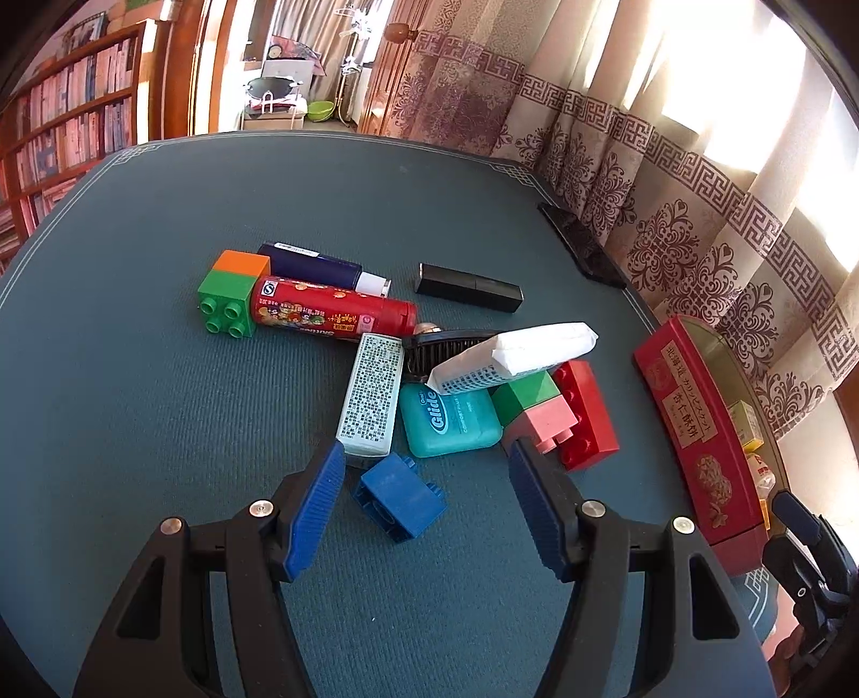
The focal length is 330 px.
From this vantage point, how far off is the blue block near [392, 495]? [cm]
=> 11.6 cm.
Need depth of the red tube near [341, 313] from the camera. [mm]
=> 164 mm.
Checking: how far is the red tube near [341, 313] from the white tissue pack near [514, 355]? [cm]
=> 9.0 cm.
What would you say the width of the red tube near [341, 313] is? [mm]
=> 25 mm.
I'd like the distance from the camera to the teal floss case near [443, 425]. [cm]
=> 15.7 cm.
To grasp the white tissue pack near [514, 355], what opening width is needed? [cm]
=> 1.8 cm.
